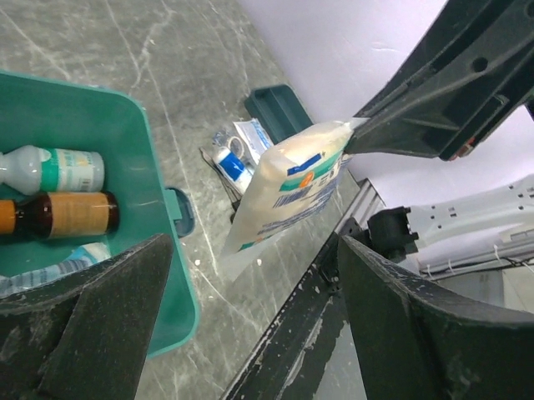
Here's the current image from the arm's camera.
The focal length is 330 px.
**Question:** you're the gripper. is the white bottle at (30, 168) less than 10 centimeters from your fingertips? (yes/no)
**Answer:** No.

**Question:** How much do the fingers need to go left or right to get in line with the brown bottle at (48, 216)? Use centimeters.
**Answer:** Left: 19.0 centimeters.

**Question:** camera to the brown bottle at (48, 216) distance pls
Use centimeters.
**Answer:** Approx. 27.8 centimeters.

